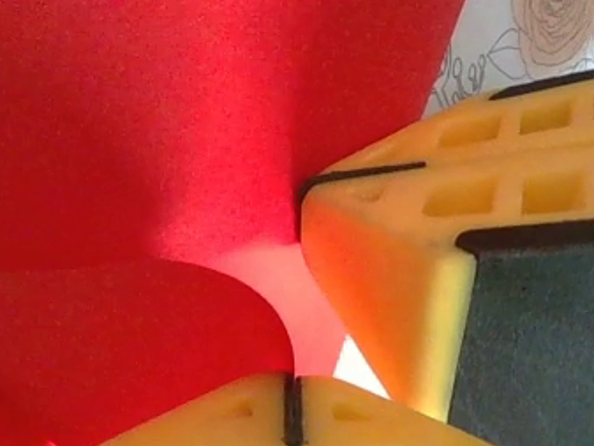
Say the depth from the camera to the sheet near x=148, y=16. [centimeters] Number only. 8.8
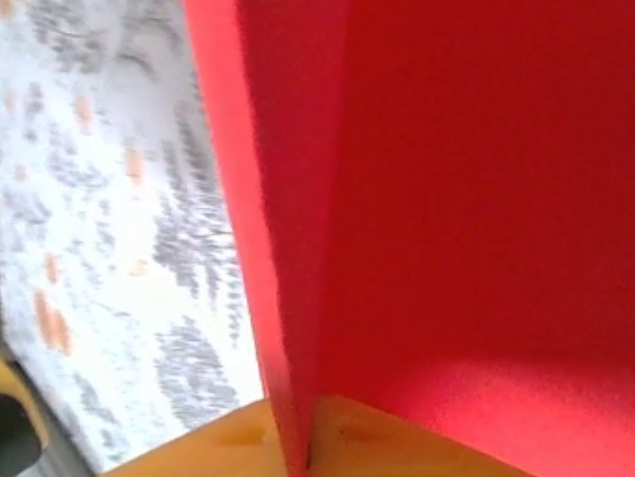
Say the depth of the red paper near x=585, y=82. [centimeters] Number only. 9.6
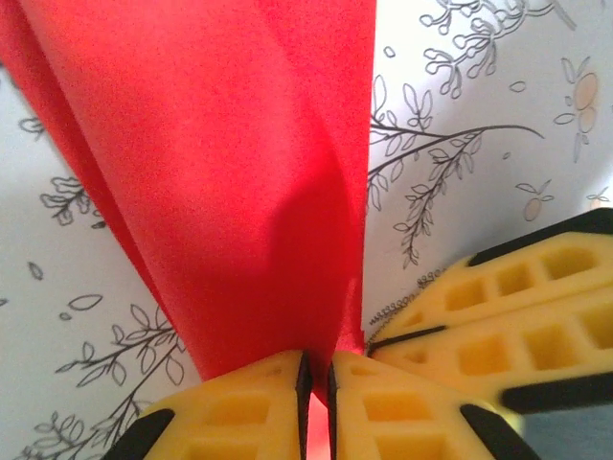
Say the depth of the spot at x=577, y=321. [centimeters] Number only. 7.2
